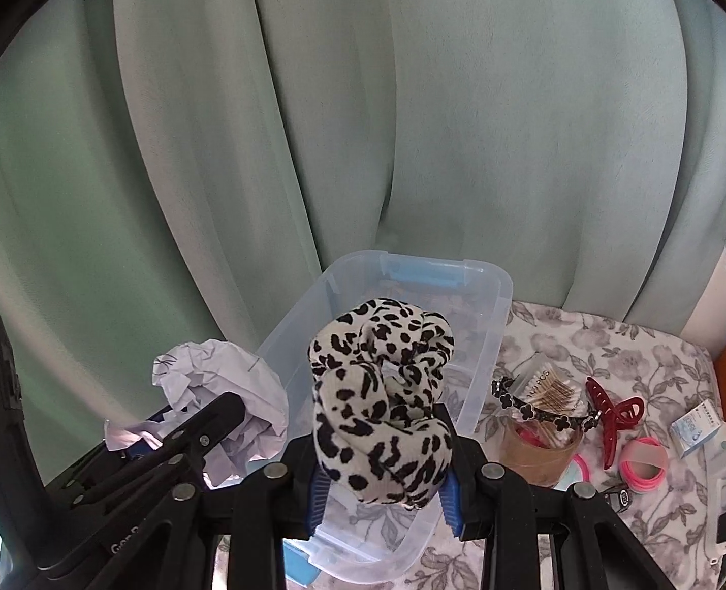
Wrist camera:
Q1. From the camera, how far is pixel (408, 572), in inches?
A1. 8.5

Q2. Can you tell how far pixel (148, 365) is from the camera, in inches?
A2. 13.2

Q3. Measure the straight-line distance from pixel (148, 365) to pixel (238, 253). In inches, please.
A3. 7.7

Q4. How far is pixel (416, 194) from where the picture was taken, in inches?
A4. 15.3

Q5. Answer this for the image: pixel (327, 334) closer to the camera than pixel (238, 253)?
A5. Yes.

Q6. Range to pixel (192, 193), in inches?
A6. 10.5

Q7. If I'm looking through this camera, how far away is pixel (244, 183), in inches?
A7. 12.6

